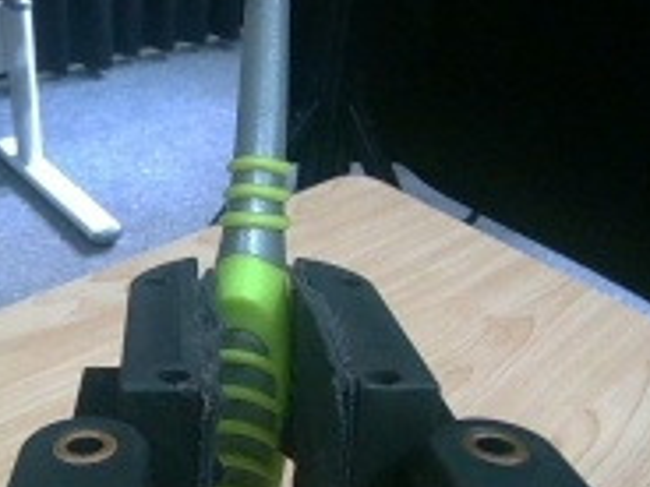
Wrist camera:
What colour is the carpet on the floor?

Bluish grey

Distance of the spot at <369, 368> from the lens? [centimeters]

8.3

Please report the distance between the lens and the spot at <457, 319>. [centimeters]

47.1

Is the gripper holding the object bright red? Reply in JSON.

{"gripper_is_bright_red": false, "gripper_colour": "black"}

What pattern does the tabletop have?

Wood grain

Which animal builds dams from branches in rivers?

The beaver

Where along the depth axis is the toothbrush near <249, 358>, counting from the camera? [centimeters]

9.9

